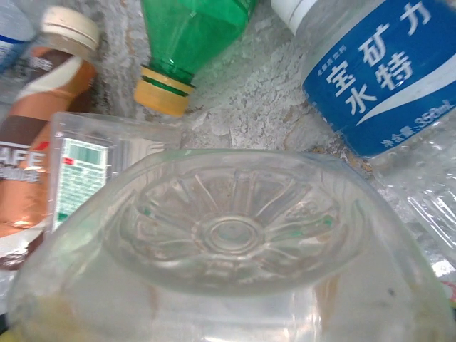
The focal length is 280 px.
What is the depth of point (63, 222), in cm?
14.4
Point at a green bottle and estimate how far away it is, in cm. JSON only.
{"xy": [189, 31], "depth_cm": 13.6}
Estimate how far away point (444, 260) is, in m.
0.156
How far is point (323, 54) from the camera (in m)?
0.113
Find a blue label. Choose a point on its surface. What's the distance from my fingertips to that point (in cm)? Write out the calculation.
Where the fingertips would meet: pixel (232, 276), depth ~ 9.3 cm
Blue label: pixel (383, 83), depth ~ 10.1 cm
Ahead = object depth - fingertip depth = 10.1 - 9.3 = 0.8 cm
Right of the fingertips ~ 5.6 cm
Down from the fingertips ~ -6.8 cm
Straight-line distance = sqrt(ahead**2 + right**2 + down**2) = sqrt(0.8**2 + 5.6**2 + (-6.8)**2) = 8.8 cm
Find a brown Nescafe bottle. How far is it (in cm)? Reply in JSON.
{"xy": [58, 87], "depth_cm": 16.9}
